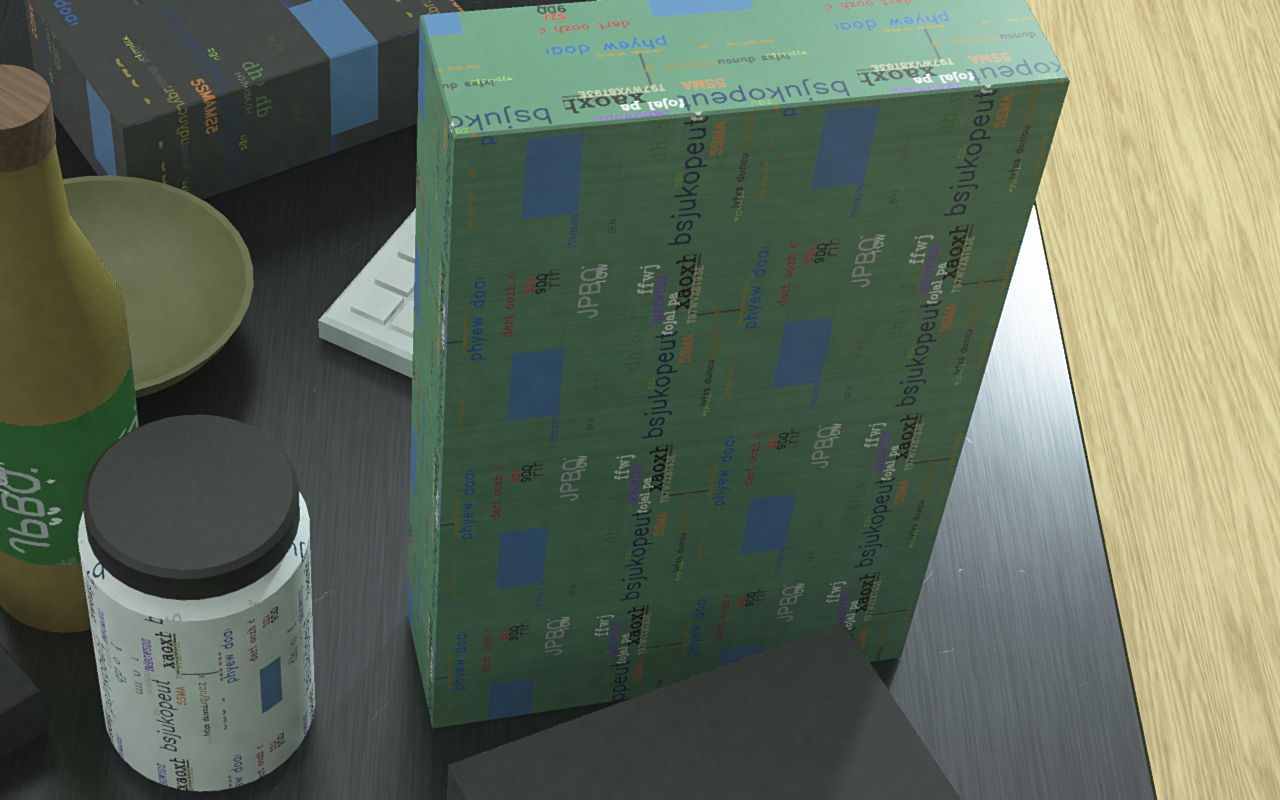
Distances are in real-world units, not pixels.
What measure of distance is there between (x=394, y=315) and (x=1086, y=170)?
151.8 cm

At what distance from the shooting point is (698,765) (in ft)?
2.323

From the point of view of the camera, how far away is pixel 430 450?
29.09 inches

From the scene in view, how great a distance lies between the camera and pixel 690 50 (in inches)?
25.54

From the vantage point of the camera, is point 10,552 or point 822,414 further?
point 10,552

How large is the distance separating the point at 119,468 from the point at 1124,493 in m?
1.447

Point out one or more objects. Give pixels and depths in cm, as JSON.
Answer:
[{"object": "box", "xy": [700, 326], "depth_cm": 69.6}]

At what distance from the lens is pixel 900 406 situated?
2.459ft

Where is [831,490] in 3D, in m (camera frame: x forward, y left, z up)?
(0.775, -0.065, -0.031)

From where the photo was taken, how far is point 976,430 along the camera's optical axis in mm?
947

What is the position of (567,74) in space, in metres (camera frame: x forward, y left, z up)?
(0.637, 0.020, 0.091)

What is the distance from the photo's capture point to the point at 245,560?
0.714 meters

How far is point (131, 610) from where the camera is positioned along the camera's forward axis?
72.1 centimetres

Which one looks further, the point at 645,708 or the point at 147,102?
the point at 147,102

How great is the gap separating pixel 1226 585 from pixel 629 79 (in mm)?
1465

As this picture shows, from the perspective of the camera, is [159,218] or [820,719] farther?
[159,218]

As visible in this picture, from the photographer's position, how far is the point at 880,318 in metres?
0.714

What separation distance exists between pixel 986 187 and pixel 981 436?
0.278 m
